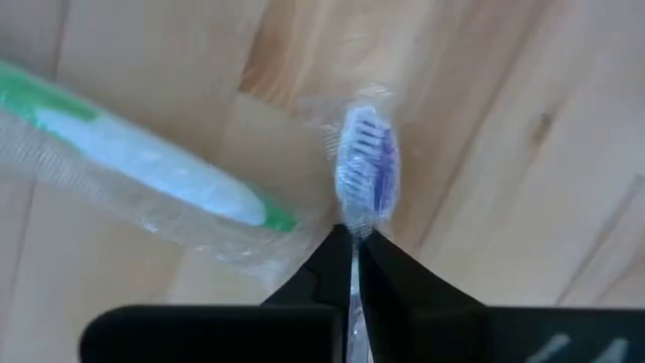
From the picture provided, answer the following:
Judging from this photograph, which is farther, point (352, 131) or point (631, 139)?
point (631, 139)

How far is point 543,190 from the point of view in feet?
0.402

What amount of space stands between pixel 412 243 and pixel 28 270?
123mm

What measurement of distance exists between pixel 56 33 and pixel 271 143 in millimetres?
59

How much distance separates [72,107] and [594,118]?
0.164 metres

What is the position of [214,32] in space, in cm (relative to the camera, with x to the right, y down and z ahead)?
(-2.9, -4.0, 8.6)

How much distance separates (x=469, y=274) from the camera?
129 mm

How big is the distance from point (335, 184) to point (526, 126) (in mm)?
70

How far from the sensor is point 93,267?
101 millimetres

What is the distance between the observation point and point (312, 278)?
6.9 centimetres

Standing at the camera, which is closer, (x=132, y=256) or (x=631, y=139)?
(x=132, y=256)

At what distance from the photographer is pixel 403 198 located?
11.3 cm

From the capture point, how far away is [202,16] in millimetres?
85

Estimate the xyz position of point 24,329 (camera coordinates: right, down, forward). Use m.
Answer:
(-0.094, 0.046, 0.103)

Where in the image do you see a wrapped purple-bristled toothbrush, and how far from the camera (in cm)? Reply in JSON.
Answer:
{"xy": [367, 168], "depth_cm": 10.3}

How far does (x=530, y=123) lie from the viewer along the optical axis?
112 millimetres

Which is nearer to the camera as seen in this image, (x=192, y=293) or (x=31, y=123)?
(x=31, y=123)

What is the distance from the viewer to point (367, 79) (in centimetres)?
9.8
